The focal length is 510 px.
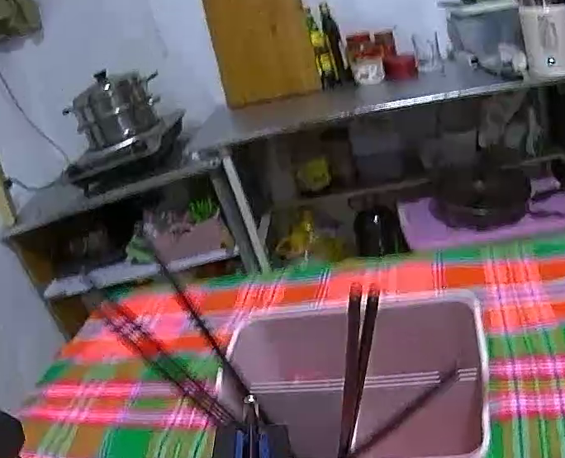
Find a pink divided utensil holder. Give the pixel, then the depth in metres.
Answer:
(415, 389), 0.261 metres

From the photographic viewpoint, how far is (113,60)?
1.664 m

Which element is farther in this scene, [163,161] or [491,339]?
[163,161]

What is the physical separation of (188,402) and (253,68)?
1.337 metres

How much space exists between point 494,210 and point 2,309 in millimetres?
1475

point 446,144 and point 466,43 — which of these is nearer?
point 466,43

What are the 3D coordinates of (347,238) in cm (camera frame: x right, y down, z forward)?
(23.1, 3.3, 181.2)

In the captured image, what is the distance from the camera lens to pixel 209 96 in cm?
171.0

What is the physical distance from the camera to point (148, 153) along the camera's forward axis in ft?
4.335

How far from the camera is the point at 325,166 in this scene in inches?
64.20

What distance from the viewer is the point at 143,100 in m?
1.454

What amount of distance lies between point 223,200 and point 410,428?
1123 mm

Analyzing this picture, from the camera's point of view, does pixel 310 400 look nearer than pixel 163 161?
Yes

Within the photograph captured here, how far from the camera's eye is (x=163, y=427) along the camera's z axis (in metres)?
0.437

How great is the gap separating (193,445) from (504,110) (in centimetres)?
146.4

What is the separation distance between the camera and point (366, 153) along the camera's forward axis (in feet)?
5.271

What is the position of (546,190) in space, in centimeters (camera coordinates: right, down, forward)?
(78.3, -14.2, 137.2)

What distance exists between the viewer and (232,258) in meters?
1.589

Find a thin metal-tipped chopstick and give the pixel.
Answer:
(249, 413)
